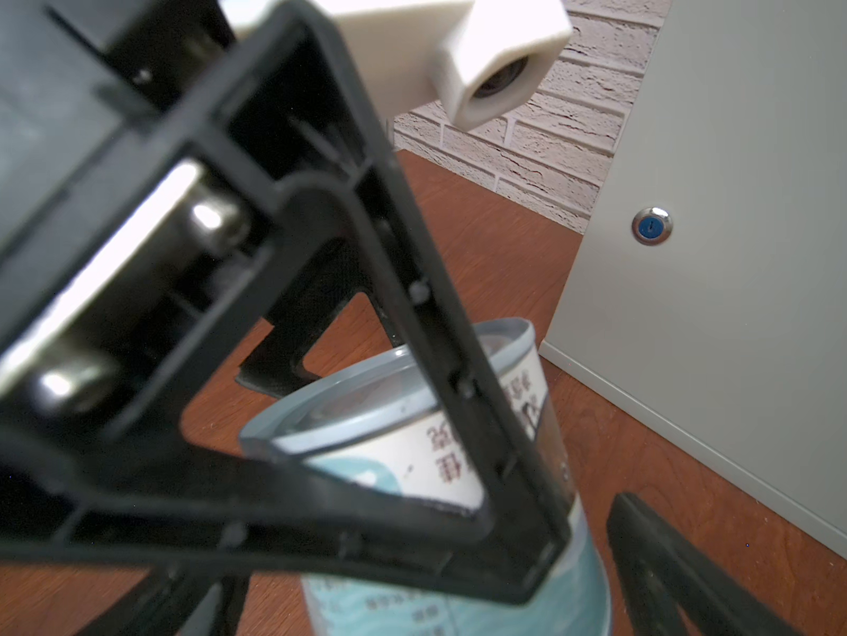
How far sideways must you move the gripper to be aligned with the round lock @ (651, 221) in cm? Answer in JSON. Use signs: + is right.
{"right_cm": 16.0}

Project the fingertip-to-round lock @ (651, 221) vector onto the approach axis: how long is it in cm? Answer in JSON.
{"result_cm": 18.9}

